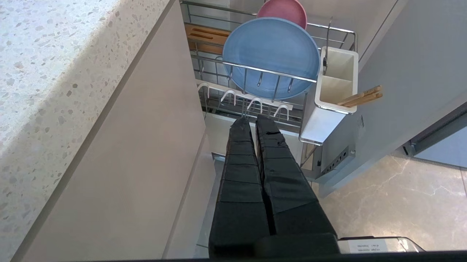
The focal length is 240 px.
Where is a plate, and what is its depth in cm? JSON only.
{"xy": [271, 54], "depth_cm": 47.9}
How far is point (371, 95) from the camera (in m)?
0.387
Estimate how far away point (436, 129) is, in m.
0.876
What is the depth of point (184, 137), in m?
0.428
